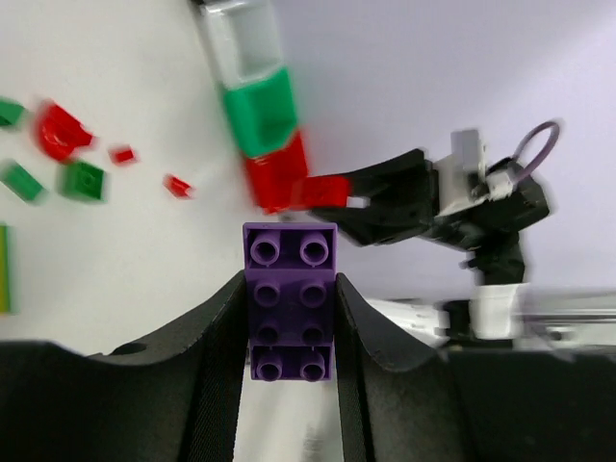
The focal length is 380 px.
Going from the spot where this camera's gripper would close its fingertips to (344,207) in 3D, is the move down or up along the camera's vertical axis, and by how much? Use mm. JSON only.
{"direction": "up", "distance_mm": 44}

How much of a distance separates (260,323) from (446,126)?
0.723m

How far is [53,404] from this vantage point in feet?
0.128

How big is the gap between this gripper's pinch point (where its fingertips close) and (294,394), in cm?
82.6

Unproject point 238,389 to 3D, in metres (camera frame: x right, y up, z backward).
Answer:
(-0.022, -0.049, -0.119)

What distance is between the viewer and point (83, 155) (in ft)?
1.192

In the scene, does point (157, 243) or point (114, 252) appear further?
point (157, 243)

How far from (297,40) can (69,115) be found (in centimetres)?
50.9

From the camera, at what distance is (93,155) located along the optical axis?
1.233 ft

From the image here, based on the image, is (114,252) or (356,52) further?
(356,52)

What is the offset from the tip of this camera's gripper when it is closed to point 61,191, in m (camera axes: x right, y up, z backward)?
(-0.216, 0.056, -0.188)

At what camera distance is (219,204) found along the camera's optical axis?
61.4 centimetres

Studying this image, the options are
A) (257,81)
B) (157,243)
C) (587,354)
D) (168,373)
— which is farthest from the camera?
(257,81)

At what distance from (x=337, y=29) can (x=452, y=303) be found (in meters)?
0.543

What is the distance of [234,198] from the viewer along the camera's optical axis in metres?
0.664

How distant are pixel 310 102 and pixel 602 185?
1.982 ft

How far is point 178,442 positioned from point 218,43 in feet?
2.018

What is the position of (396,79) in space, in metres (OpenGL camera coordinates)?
(0.172, 0.296, -0.720)

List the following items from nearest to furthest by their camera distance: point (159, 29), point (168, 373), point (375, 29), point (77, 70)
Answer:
point (168, 373)
point (77, 70)
point (159, 29)
point (375, 29)

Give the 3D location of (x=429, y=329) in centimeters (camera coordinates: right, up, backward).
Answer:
(20.7, -16.2, -63.3)

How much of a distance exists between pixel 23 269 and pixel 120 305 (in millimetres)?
112

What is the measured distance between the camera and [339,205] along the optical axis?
0.388 m

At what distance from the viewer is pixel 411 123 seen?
2.484 feet

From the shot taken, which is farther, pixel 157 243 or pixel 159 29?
pixel 159 29

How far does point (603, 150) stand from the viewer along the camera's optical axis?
70.2 cm

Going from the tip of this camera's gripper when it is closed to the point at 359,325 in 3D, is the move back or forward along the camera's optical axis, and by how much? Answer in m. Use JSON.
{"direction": "back", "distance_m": 0.059}

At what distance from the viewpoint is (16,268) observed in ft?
0.972
